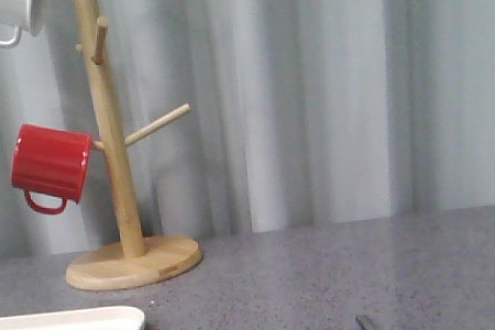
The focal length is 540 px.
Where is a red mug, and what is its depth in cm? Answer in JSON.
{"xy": [50, 157], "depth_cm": 52.0}
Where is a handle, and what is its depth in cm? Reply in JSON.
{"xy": [6, 43], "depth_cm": 51.1}
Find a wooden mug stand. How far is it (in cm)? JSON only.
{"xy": [135, 262], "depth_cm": 57.7}
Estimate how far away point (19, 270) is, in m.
0.643
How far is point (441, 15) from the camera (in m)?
0.610
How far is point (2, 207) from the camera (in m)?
0.709
